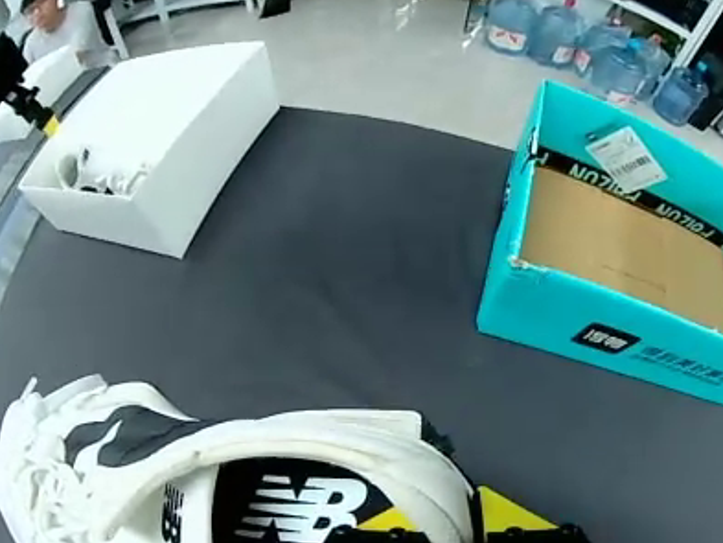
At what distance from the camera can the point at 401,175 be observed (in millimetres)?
528

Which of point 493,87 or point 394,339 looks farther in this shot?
point 493,87

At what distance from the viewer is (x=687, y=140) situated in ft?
5.58

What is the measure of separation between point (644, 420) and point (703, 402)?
11.3 cm

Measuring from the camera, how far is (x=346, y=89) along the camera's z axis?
6.217 ft

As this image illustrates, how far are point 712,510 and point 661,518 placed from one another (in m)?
0.10

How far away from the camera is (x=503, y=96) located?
180.4 cm

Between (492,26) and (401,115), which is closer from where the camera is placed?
(401,115)

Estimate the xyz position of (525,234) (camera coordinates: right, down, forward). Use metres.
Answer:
(0.205, -0.052, 0.463)

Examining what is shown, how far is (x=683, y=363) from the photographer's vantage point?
0.29 m

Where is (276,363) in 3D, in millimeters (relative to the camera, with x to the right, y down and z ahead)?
(-96, 97, 415)

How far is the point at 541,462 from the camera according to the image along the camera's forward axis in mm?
335

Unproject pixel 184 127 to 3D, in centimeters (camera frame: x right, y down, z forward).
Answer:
(-22.5, -18.3, 42.3)

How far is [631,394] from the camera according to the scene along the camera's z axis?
0.36 metres

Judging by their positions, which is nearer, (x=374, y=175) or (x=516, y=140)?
(x=374, y=175)

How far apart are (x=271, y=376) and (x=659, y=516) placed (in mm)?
487

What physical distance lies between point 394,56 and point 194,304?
2085 millimetres

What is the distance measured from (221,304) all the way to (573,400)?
430 mm

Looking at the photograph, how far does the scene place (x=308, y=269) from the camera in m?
0.47

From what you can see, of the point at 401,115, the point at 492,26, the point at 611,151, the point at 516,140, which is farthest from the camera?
the point at 492,26

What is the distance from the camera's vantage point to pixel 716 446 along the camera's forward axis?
30.3 centimetres

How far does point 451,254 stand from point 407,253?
5.4 centimetres

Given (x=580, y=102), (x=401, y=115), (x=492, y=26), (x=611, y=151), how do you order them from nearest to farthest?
(x=580, y=102)
(x=611, y=151)
(x=401, y=115)
(x=492, y=26)
